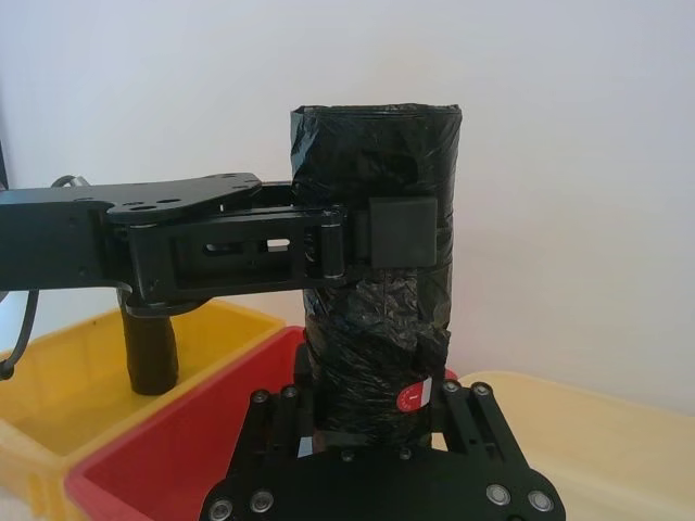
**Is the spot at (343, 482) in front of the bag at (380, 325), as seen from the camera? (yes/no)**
Yes

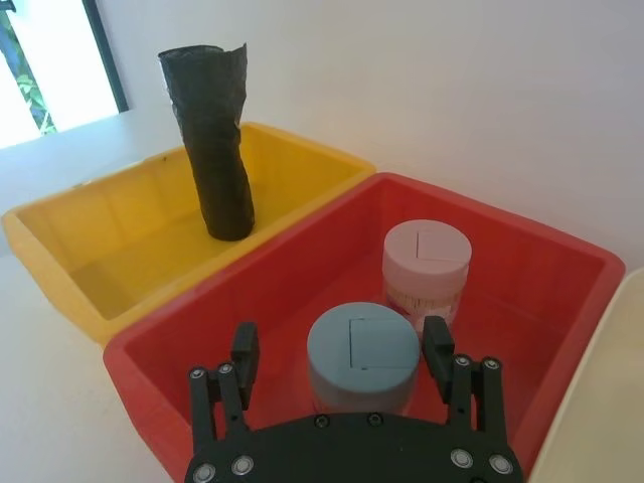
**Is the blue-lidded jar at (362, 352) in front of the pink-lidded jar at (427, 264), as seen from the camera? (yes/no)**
Yes

